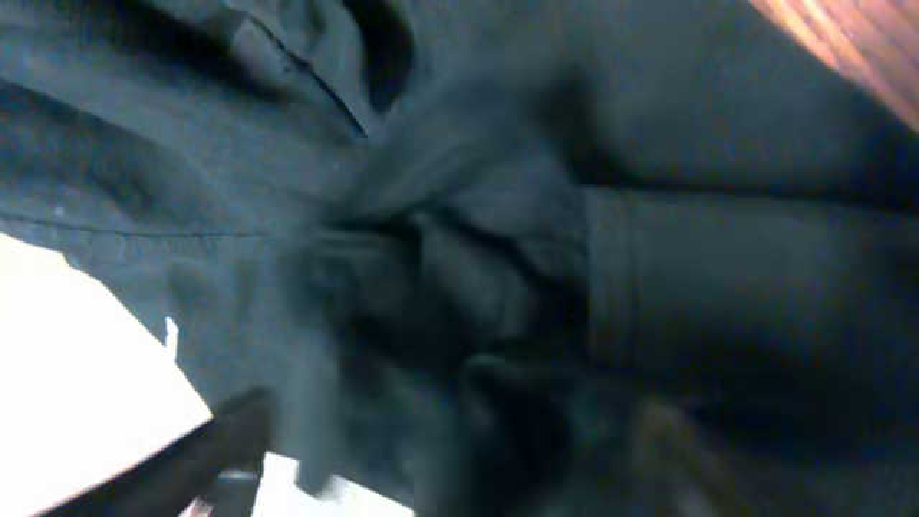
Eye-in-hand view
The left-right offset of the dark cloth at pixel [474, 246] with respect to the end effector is 0.2 inches to the right.
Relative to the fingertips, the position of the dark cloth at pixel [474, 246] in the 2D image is higher.
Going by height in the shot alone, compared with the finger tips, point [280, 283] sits higher.
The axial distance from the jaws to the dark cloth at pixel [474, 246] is 2.6 inches.
